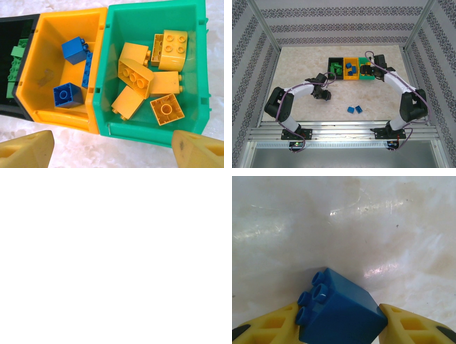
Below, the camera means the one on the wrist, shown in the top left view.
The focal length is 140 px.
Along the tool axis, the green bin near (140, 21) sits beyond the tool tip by 151 millimetres.
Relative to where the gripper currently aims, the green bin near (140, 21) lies 41 millimetres to the right and 70 millimetres up.
